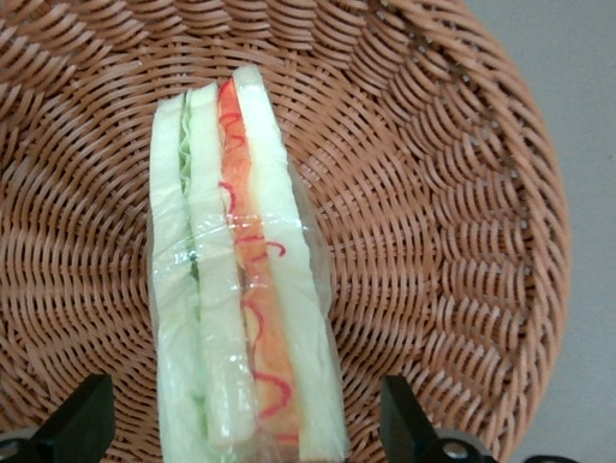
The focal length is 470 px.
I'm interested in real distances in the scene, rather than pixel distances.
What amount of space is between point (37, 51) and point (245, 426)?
0.171 meters

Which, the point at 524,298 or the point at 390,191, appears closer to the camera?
the point at 524,298

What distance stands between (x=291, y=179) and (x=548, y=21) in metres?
0.166

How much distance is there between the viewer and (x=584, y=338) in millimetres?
258

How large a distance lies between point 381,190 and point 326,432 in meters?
0.127

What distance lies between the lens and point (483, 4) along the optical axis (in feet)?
0.738

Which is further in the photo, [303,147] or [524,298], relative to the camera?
[303,147]

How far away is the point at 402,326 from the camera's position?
23.2 centimetres

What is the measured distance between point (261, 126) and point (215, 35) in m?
0.080

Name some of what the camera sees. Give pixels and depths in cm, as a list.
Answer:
- basket [426, 156]: 21.5 cm

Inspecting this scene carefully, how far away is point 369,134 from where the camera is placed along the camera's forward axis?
0.216m

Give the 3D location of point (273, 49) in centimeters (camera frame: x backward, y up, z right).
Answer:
(-21.0, 8.2, -1.6)

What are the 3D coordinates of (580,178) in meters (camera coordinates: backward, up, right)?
(-0.243, 0.027, 0.138)

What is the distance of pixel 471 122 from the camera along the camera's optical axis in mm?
188

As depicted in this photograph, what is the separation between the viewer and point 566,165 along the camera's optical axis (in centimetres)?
24.1

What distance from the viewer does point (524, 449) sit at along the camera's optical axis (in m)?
0.267

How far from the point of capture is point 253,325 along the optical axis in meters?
0.121

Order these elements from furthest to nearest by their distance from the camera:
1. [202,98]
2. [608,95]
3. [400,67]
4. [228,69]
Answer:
[608,95] → [228,69] → [400,67] → [202,98]
